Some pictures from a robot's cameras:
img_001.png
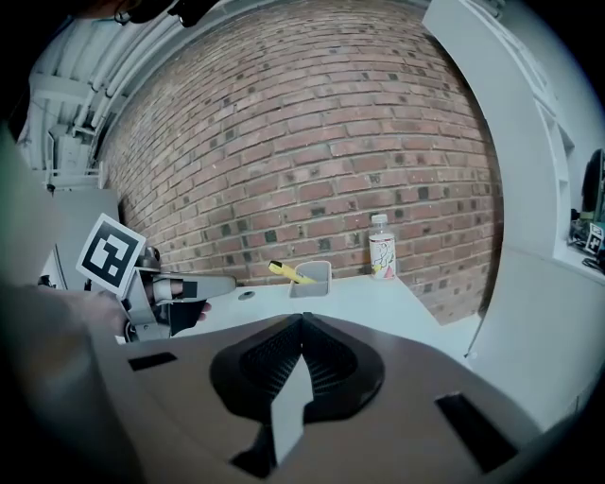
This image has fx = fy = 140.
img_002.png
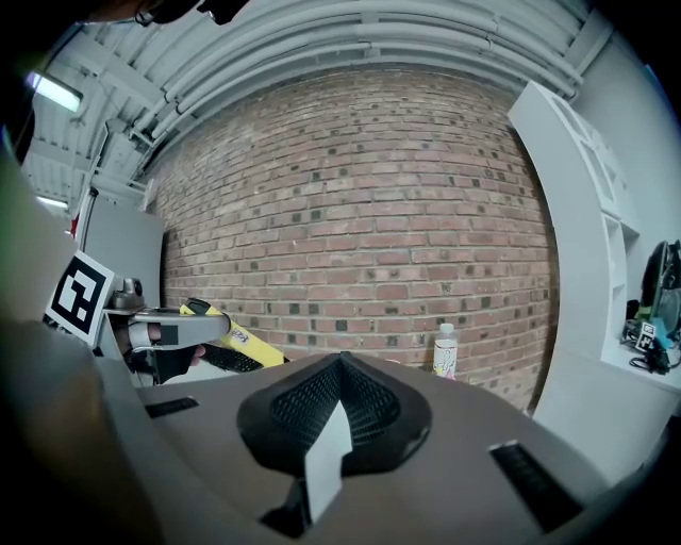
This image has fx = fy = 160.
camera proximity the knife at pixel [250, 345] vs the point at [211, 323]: The point at [211, 323]
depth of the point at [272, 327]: 59 cm
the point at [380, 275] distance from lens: 53 cm
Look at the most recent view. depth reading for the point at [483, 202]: 48 cm
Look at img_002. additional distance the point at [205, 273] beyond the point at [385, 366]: 58 cm
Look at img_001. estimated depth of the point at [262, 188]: 45 cm
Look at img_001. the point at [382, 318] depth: 24 cm
